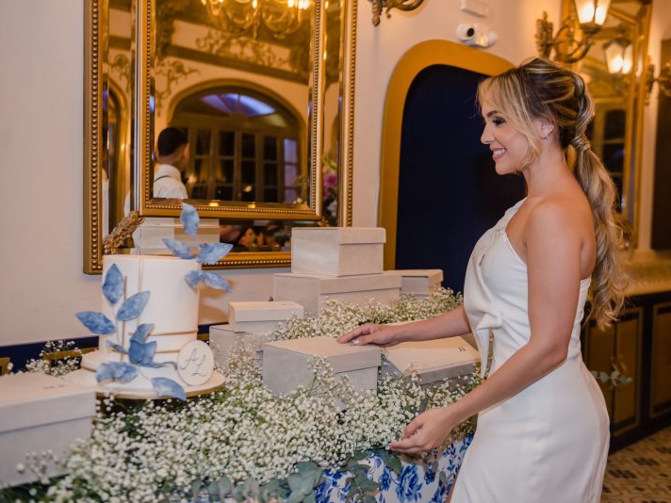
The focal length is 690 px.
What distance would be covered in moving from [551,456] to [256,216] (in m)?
1.46

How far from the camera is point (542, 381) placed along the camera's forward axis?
5.71 ft

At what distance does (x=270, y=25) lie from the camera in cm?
275

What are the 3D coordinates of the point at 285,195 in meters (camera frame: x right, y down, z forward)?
(-0.21, -0.23, 2.84)

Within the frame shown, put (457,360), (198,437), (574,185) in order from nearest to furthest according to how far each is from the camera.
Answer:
(198,437)
(574,185)
(457,360)

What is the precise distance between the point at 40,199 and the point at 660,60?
5.17 metres

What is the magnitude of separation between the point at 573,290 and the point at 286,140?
5.06 feet

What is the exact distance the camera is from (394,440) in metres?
1.76

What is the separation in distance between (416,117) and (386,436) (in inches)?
87.8

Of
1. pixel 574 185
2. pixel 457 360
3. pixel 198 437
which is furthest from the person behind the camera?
pixel 457 360

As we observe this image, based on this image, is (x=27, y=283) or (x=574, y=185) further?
(x=27, y=283)

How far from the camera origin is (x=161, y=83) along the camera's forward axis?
7.89ft

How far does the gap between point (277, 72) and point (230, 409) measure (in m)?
1.59

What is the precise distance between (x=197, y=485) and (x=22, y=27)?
4.94 ft

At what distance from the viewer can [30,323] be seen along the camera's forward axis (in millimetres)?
2193

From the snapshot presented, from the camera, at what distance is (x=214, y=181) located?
8.43ft

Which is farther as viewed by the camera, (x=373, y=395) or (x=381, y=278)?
(x=381, y=278)

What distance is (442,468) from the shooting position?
2.01m

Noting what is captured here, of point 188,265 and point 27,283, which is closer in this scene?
point 188,265

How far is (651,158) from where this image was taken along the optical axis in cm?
571

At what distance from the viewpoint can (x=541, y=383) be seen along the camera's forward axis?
1739 mm

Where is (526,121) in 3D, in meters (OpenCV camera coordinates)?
(0.50, -0.34, 1.81)

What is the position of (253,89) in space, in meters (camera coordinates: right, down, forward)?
(-0.32, -0.63, 2.70)
